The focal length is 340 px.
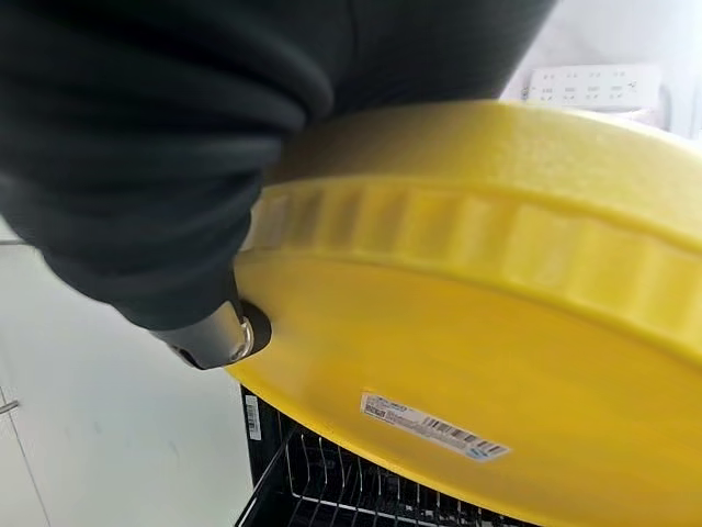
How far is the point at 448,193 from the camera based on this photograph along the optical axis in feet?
0.20

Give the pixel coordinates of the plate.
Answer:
(483,331)

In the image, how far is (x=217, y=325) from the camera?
3.57 inches

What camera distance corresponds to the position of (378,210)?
0.213 ft

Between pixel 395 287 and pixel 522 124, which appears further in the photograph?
pixel 395 287

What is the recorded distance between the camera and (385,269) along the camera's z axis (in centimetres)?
6.7

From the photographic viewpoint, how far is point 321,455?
1.231ft

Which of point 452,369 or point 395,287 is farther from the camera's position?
point 452,369

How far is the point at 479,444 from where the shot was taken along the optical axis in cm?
17.1

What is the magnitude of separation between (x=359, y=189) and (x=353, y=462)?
37.4 centimetres

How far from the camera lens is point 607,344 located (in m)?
0.08

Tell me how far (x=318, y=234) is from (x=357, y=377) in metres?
0.10

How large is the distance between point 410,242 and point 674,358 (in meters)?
0.05

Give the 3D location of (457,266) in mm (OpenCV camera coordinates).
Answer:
(22, -2, 61)

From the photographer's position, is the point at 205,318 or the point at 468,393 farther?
the point at 468,393

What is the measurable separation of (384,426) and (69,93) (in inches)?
7.23

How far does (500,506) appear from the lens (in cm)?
20.2

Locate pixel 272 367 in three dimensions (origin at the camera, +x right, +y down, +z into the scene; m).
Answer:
(-0.029, 0.041, 0.165)
